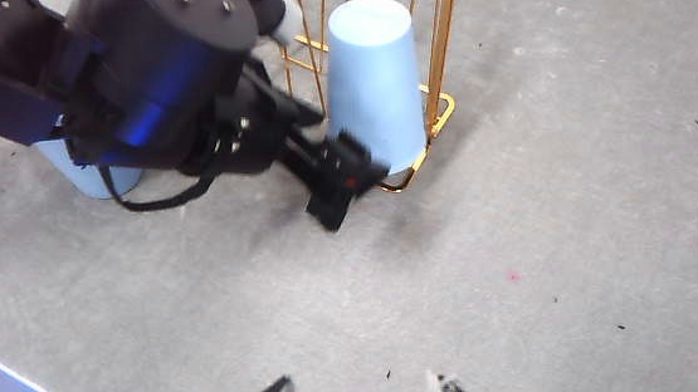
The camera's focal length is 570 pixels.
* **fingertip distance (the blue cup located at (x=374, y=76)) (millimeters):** 301
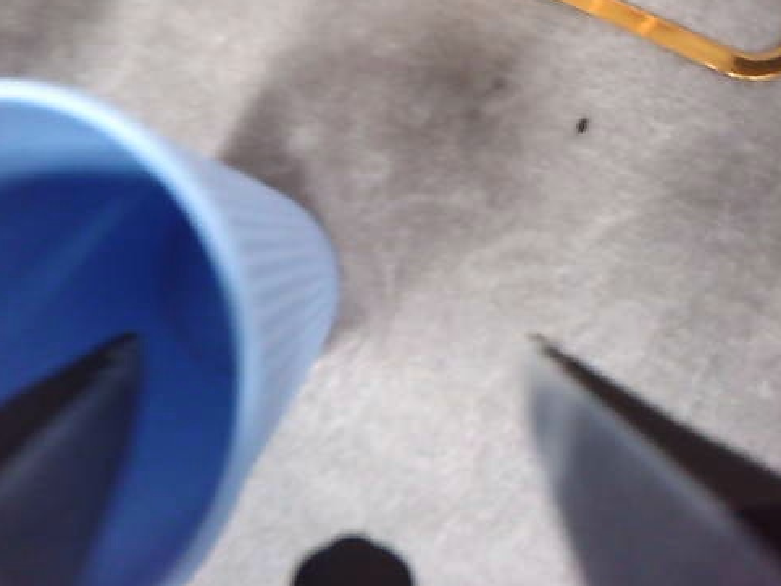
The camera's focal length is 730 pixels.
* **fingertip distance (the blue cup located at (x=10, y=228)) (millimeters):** 69
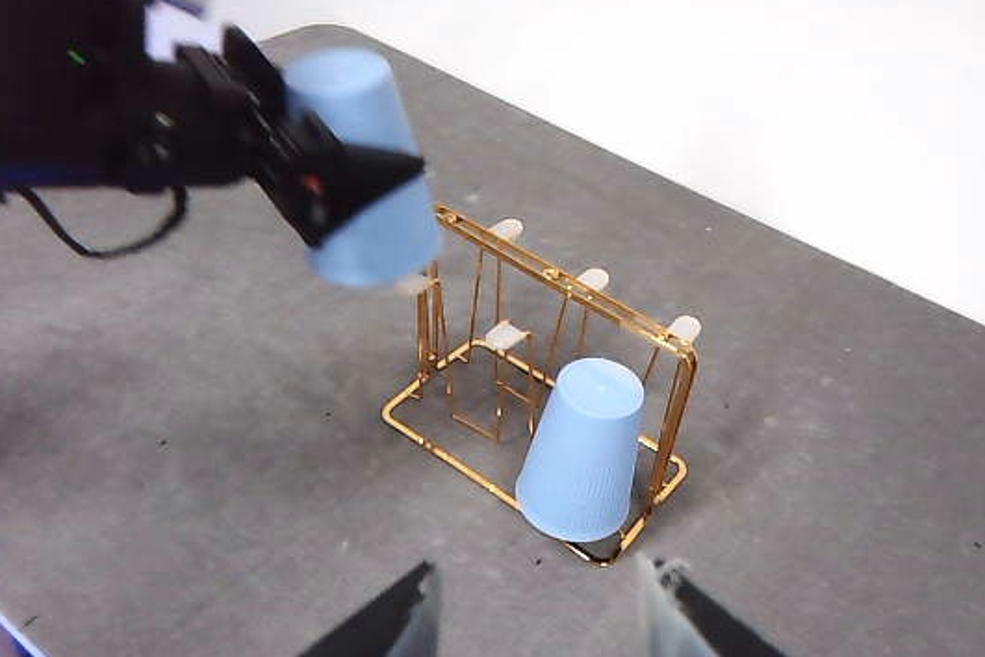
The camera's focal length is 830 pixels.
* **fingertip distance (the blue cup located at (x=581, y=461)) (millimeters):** 389
